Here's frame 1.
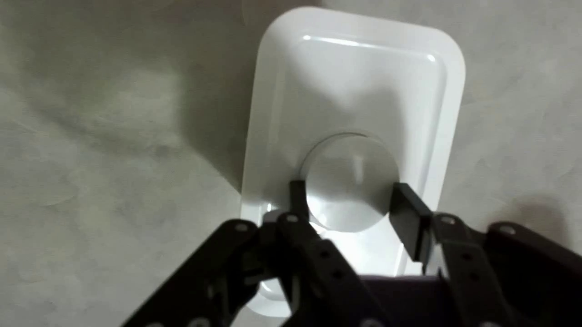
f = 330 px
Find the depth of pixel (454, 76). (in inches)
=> 6 inches
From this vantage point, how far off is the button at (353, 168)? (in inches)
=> 6 inches
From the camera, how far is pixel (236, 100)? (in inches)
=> 12 inches
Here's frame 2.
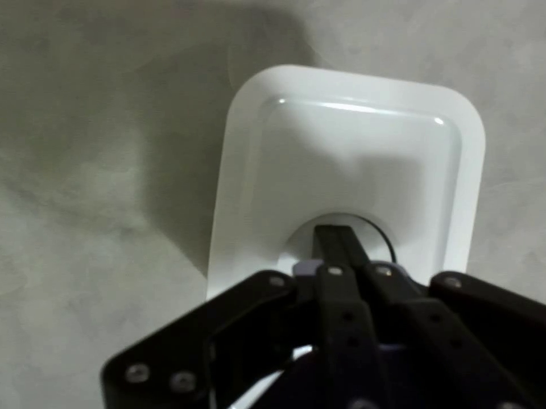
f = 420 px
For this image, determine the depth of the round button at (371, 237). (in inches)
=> 7 inches
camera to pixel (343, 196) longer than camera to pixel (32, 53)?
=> No
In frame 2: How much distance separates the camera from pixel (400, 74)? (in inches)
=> 13 inches
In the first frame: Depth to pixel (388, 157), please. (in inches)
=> 6 inches
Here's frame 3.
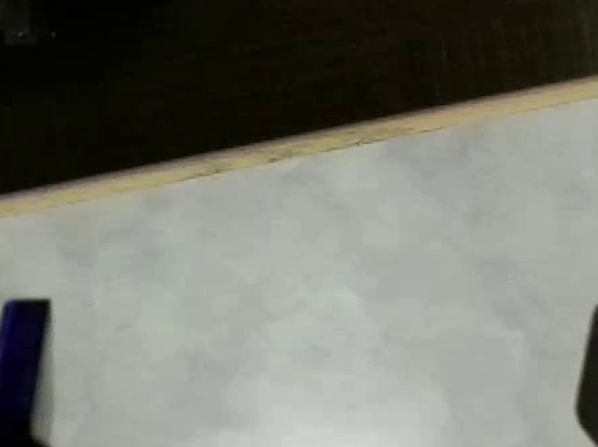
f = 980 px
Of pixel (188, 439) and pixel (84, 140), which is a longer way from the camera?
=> Pixel (84, 140)
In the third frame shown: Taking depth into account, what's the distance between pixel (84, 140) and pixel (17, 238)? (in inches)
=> 28 inches
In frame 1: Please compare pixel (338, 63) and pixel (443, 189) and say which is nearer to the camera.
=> Pixel (338, 63)
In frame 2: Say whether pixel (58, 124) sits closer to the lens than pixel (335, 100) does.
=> No
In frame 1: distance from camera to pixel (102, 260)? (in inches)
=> 13 inches
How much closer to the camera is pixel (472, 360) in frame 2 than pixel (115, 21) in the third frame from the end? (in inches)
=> 8 inches
